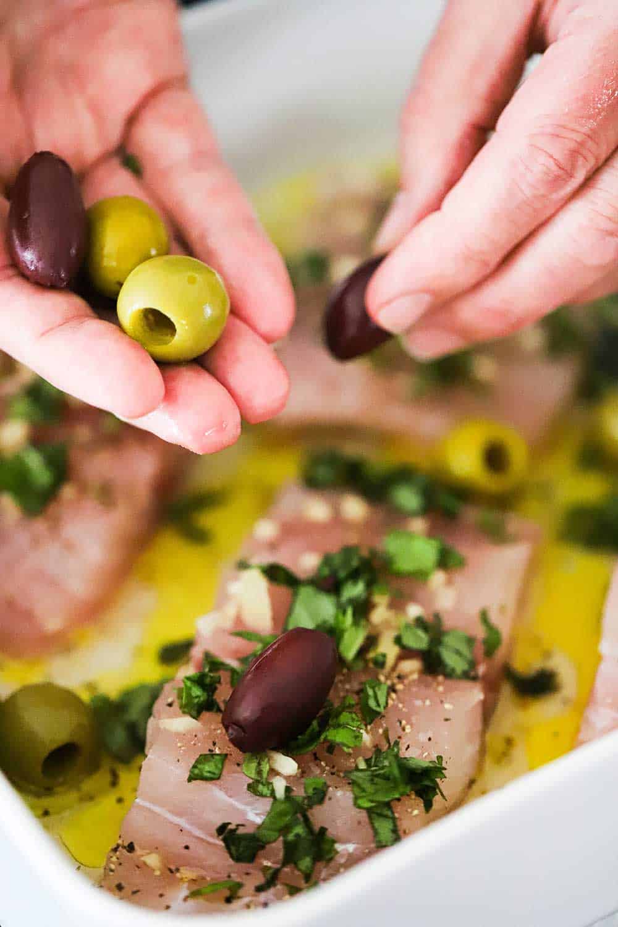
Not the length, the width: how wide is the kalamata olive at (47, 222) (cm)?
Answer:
My estimate is 1.5 cm.
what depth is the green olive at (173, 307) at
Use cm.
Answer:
It's roughly 25.8 cm from the lens.
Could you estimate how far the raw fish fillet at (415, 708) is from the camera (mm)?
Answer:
The depth is 279 mm.
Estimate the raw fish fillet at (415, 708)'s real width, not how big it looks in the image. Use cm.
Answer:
My estimate is 6.2 cm.
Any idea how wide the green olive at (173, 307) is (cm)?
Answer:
Maybe 2.1 cm.
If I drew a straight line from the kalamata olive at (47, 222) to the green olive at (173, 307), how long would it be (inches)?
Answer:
1.3 in or so.
